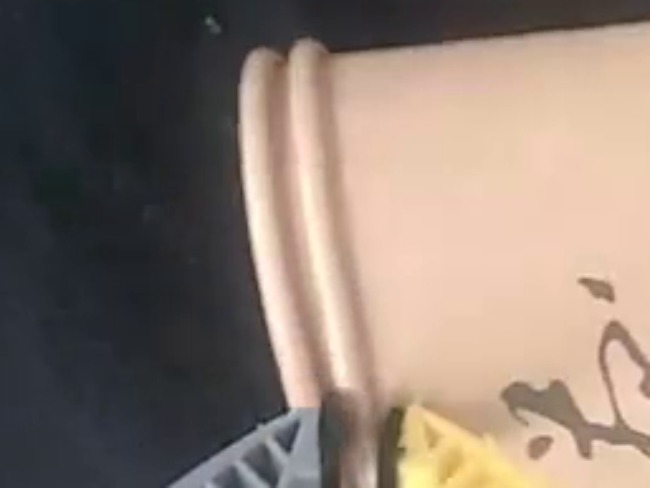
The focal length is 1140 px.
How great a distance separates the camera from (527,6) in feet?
0.573

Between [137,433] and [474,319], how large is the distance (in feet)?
0.296

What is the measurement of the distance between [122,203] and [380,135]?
0.065 meters

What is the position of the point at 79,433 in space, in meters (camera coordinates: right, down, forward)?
(-0.044, 0.034, 0.213)

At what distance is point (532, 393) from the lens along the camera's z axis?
14.4cm

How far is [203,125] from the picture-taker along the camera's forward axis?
0.617 ft

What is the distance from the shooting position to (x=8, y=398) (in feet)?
0.694

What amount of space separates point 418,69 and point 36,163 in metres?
0.074

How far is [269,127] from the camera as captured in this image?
0.469 feet

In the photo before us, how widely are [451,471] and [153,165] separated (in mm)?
88

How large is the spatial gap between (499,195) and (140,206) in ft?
0.241

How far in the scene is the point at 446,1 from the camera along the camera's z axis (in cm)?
17.6

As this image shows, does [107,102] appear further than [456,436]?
Yes

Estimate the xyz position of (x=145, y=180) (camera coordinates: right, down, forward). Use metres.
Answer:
(-0.029, -0.010, 0.193)

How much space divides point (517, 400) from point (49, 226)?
0.299 feet

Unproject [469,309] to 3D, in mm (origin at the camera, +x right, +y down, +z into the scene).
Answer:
(18, 8, 142)

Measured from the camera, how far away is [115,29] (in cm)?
18.4

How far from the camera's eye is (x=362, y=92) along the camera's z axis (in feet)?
0.480

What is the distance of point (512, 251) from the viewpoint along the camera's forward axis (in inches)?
5.60
